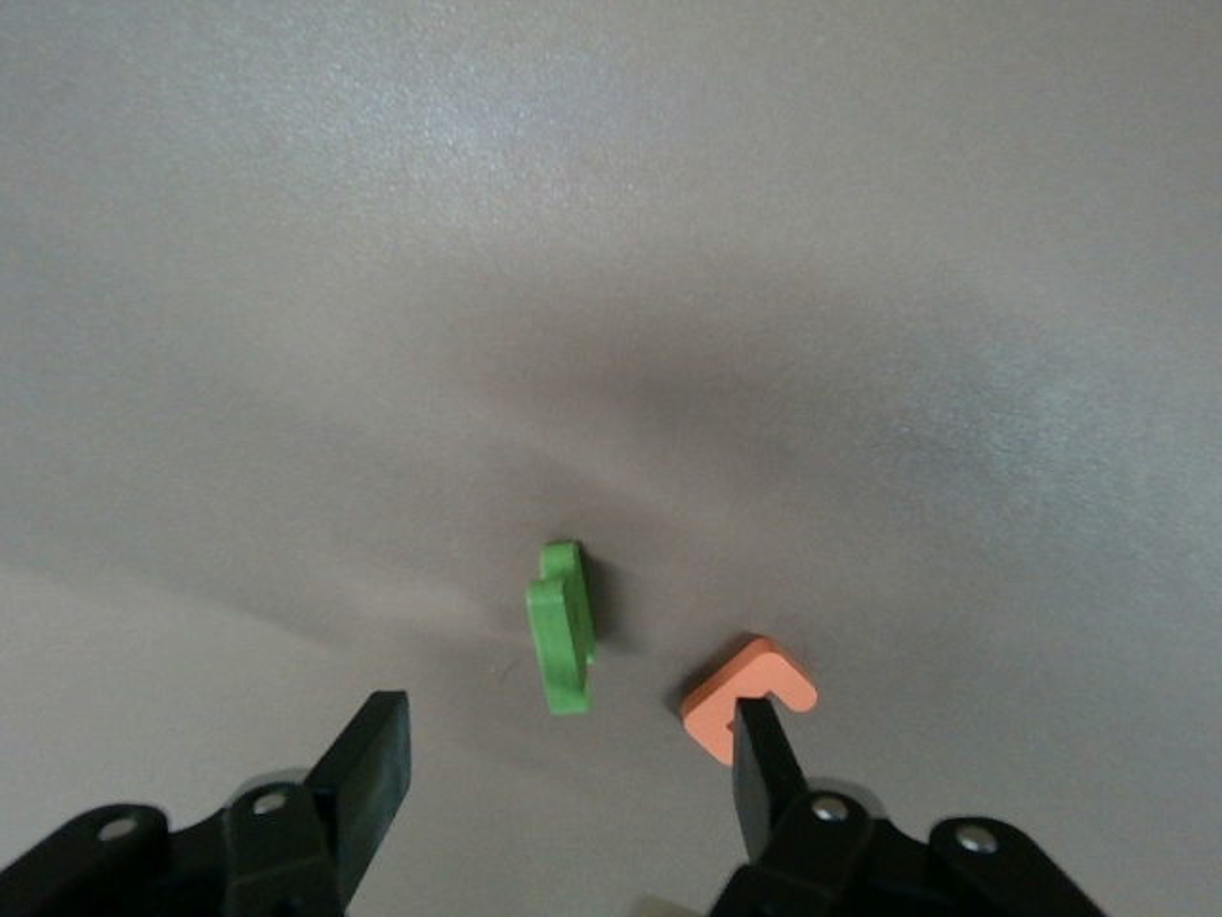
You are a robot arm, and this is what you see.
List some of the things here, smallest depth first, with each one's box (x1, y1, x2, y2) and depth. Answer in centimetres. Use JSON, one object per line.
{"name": "green foam piece", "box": [527, 543, 594, 714], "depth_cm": 15.8}
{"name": "orange foam piece", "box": [682, 636, 817, 766], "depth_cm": 18.4}

